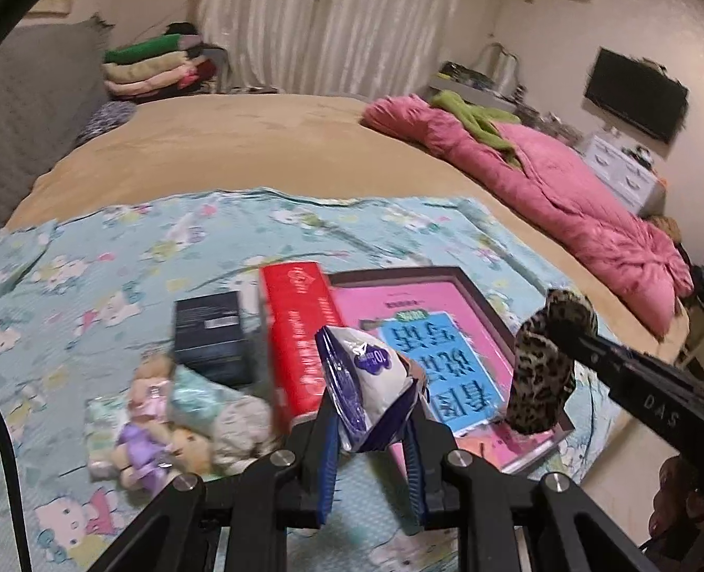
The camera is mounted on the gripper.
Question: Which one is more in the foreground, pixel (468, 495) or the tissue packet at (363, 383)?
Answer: pixel (468, 495)

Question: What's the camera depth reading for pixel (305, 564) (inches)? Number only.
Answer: 7.5

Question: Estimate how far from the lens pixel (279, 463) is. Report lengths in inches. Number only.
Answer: 2.9

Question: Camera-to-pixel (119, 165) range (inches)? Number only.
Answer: 25.7

